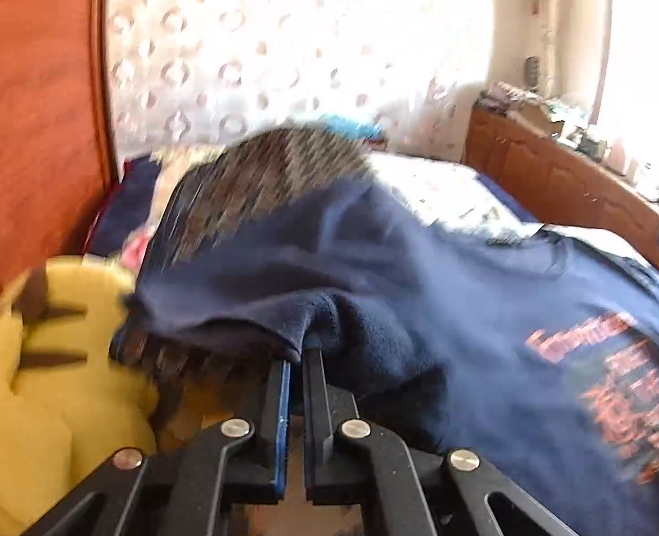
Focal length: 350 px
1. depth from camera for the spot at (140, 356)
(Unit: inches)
Around 6.1 in.
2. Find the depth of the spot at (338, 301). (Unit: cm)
That's 13.7 cm.
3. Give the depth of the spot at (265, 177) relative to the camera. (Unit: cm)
29.9 cm or so.
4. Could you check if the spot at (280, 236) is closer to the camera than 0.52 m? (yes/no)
Yes
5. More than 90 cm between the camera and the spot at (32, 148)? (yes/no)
No
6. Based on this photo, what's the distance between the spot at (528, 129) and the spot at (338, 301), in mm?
approx 2044 mm
